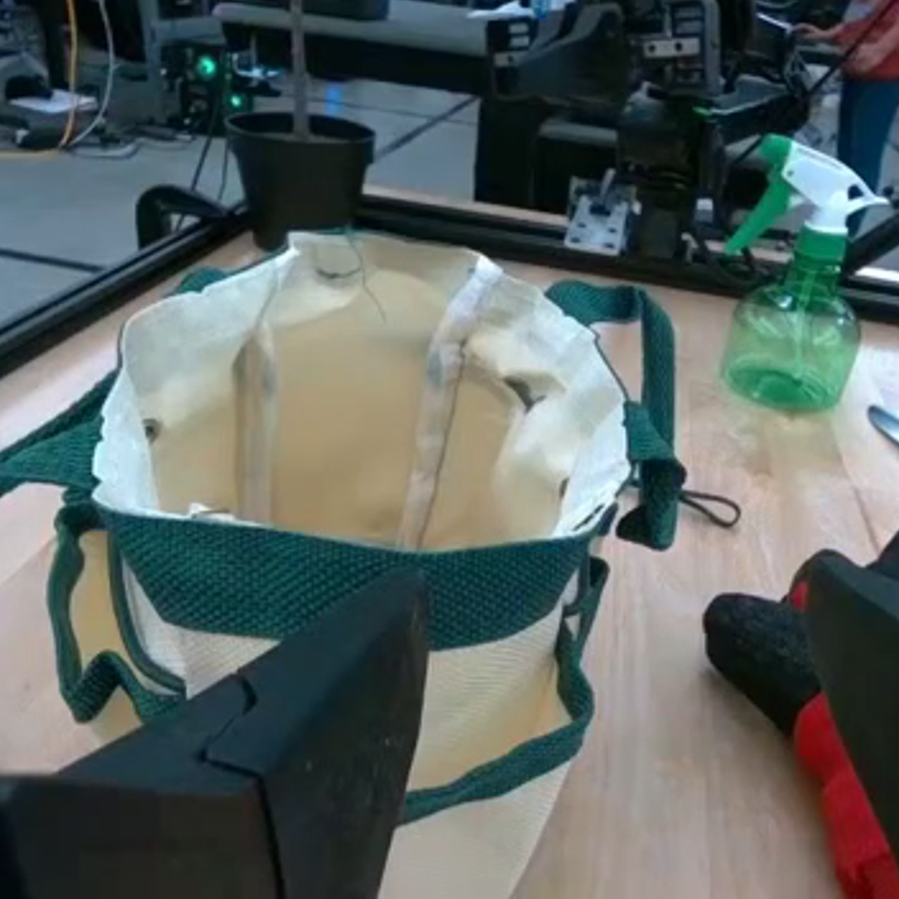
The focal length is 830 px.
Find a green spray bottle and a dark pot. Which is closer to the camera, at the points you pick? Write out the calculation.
Green spray bottle: pixel (793, 338), depth ≈ 54.9 cm
Dark pot: pixel (300, 174), depth ≈ 66.0 cm
Comparison: 54.9 < 66.0
Closer to the camera: green spray bottle
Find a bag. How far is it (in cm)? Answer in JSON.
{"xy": [361, 417], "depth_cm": 31.7}
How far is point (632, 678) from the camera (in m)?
0.33
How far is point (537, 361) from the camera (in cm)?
27.0
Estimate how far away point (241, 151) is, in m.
0.66
